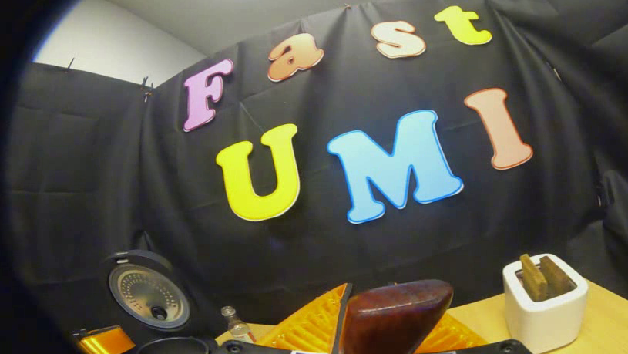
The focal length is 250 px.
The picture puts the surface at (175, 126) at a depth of nine hundred thirty-five millimetres.
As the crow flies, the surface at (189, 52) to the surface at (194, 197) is one thousand nine hundred eighty-nine millimetres.
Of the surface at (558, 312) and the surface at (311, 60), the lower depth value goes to the surface at (558, 312).
